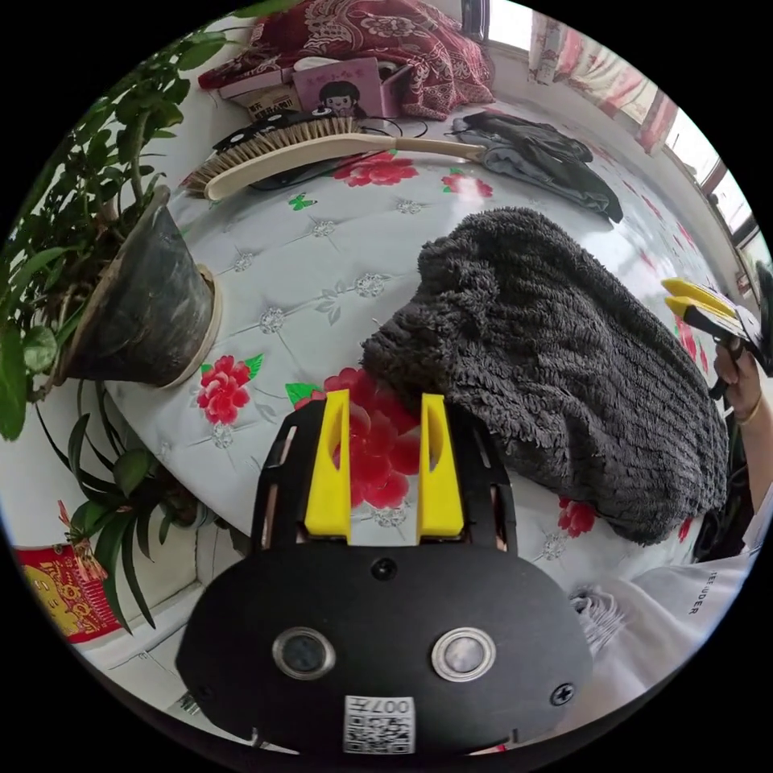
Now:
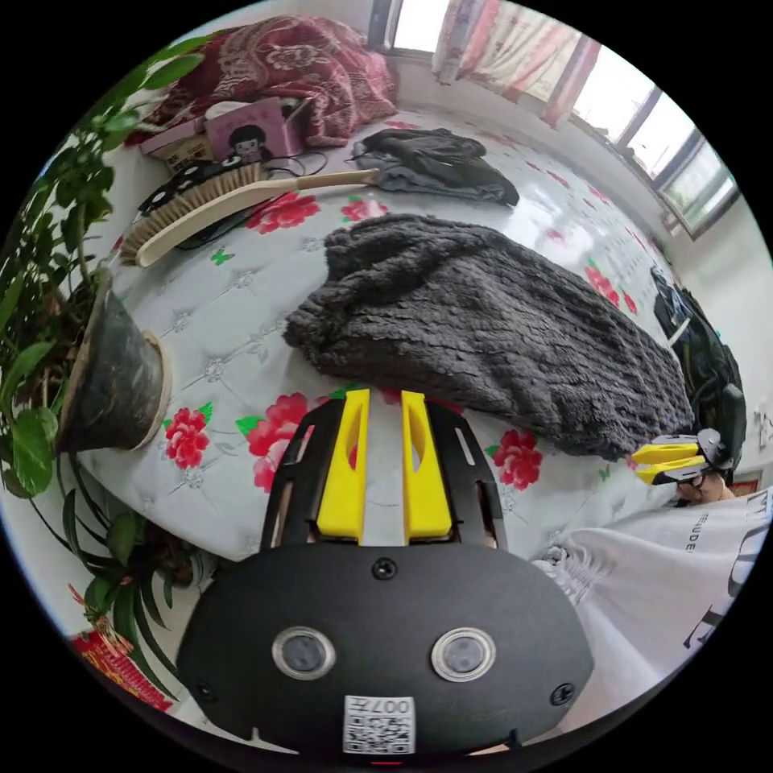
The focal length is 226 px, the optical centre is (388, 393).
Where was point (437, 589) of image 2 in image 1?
on the gripper
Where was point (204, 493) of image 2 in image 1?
[230, 455]
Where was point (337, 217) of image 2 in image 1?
[437, 185]
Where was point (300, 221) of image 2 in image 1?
[395, 181]
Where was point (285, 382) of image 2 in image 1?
[357, 354]
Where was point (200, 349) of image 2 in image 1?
[260, 294]
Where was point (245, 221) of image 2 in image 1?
[333, 171]
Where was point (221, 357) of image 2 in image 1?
[282, 308]
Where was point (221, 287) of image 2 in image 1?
[296, 232]
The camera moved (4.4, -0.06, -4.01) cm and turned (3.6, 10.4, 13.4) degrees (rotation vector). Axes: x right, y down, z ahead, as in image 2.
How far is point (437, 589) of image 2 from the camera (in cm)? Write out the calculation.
Match in image 1: it moves with the camera, so can't triangulate
Estimated depth ≈ 4.1 cm
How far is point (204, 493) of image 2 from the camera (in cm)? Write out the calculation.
Match in image 1: (230, 455)
Lens distortion: too large to triangulate
Estimated depth ≈ 21.2 cm
